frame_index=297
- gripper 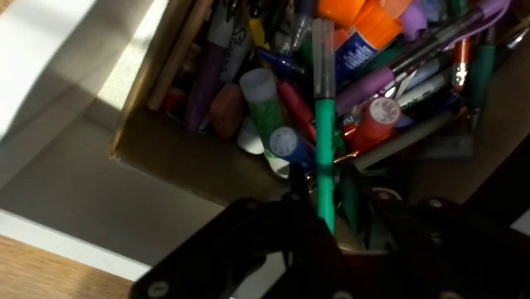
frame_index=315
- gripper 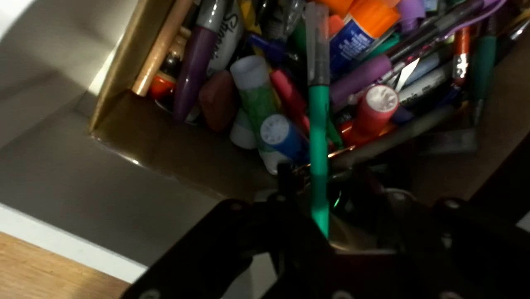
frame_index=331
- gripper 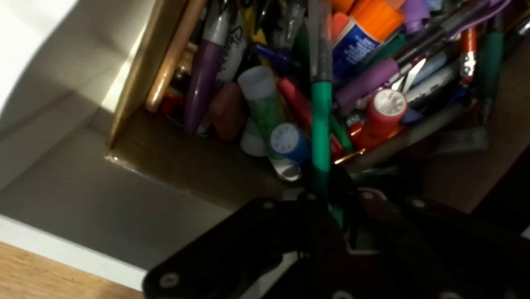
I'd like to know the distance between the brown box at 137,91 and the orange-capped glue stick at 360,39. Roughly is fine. approx. 12 centimeters
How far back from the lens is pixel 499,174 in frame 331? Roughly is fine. approx. 17 centimeters
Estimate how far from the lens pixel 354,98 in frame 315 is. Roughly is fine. approx. 17 centimeters
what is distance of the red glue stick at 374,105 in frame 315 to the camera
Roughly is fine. approx. 17 centimeters
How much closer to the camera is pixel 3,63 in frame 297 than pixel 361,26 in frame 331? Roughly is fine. 8 centimeters
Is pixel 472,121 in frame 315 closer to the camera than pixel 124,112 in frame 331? no
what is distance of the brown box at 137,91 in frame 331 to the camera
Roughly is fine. approx. 14 centimeters
